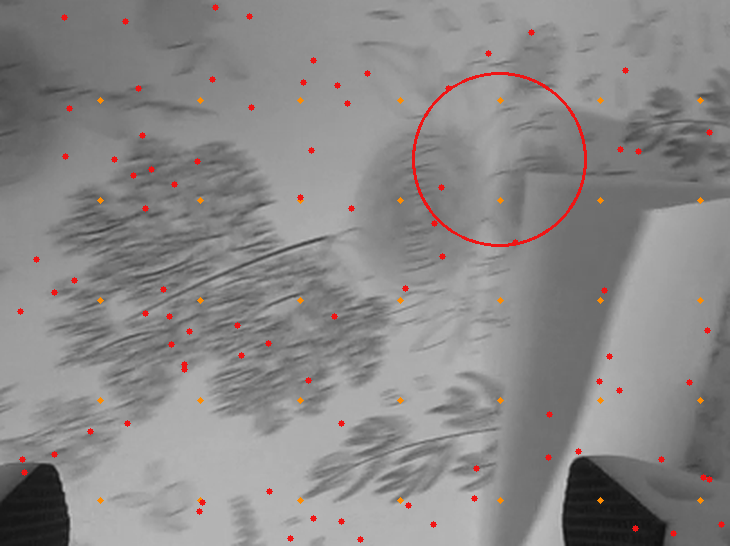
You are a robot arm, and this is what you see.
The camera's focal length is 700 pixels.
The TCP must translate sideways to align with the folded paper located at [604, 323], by 8.0 cm to the right.
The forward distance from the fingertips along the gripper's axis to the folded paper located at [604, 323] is 9.0 cm.
